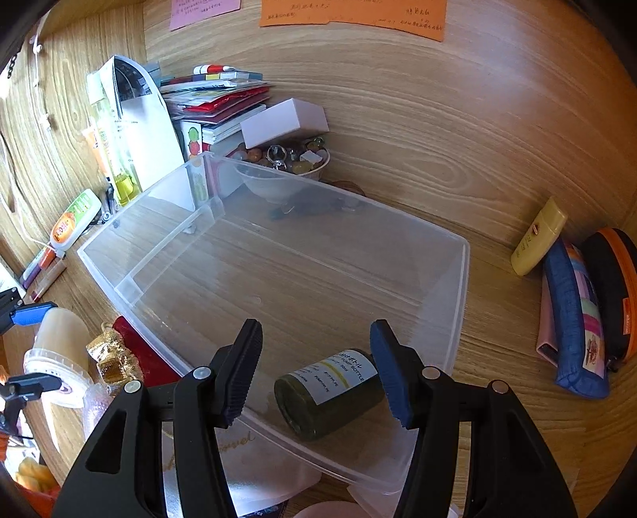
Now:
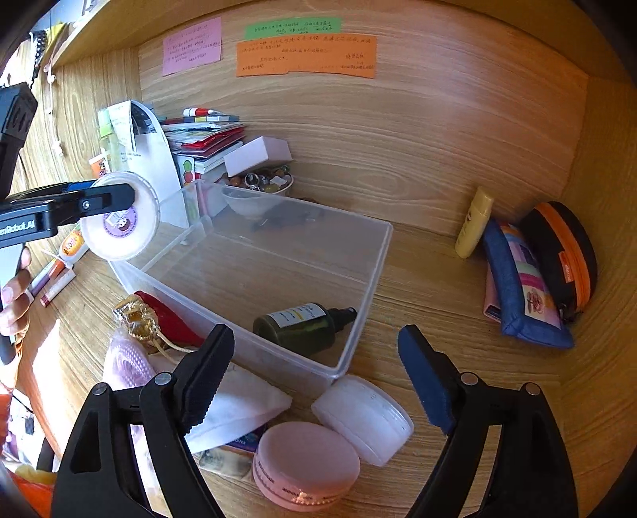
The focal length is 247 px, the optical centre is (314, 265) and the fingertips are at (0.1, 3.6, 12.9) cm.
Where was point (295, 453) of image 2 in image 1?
out of view
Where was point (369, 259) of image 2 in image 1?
[424, 275]
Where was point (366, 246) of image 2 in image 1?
[422, 257]
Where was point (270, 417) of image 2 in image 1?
[296, 492]
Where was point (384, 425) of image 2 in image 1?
out of view
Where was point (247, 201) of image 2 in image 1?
[267, 182]
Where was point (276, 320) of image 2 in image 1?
[310, 391]
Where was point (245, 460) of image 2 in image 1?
out of view
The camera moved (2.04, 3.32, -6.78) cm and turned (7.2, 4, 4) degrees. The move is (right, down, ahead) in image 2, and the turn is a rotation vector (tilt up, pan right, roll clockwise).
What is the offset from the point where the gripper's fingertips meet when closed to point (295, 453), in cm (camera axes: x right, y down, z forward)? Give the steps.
Match in image 1: out of view, so can't triangulate
Depth ≈ 10.6 cm
Right of the camera ≈ -1.0 cm
Down from the camera ≈ 10.3 cm
Offset = (right, down, depth) - fingertips = (-1.0, 10.3, 10.6) - (0.1, 3.6, 12.9) = (-1.1, 6.7, -2.3) cm
Would closing now pinch that exact spot? no
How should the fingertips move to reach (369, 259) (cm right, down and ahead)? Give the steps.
Match in image 1: (424, 275)
Lens distortion: small
Without the rotation = (424, 275) rotated by (-7.2, -4, -4) degrees = (406, 299)
Parallax in y = 299 - 259 = 40 px
Pixels from centre = 299 - 265 = 34 px
Depth = (focal length × move down - pixels from centre × move ahead) / parallax = (247 × 3.32 - 34 × (-6.78)) / 40 = (820.04 - (-230.52)) / 40 = 1050.56 / 40 = 26.3 cm
Right of the camera = (x - centre x) × depth / focal length = (369 - 314) × 26.3 / 247 = 5.9 cm
Down from the camera = (y - centre y) × depth / focal length = (259 - 265) × 26.3 / 247 = -0.6 cm
Offset = (right, down, depth) - fingertips = (5.9, -0.6, 26.3) - (0.1, 3.6, 12.9) = (5.8, -4.2, 13.4) cm
Would closing now pinch that exact spot? no
